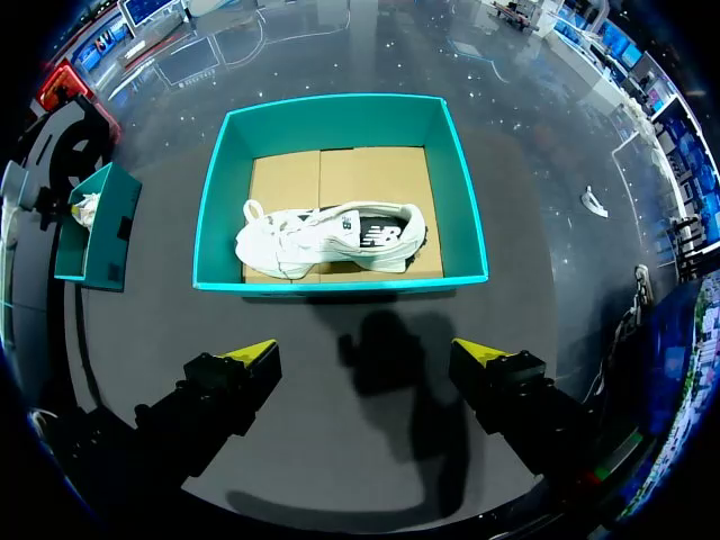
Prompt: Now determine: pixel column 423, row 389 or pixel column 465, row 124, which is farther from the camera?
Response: pixel column 465, row 124

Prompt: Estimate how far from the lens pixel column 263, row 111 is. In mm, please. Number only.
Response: 319

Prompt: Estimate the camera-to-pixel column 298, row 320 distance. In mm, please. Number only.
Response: 378

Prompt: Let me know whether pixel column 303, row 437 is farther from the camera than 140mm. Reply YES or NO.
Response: YES

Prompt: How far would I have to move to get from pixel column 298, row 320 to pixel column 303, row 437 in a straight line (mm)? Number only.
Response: 223

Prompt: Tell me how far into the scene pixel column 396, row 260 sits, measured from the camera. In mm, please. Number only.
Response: 336

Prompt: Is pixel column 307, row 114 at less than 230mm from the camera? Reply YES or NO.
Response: NO

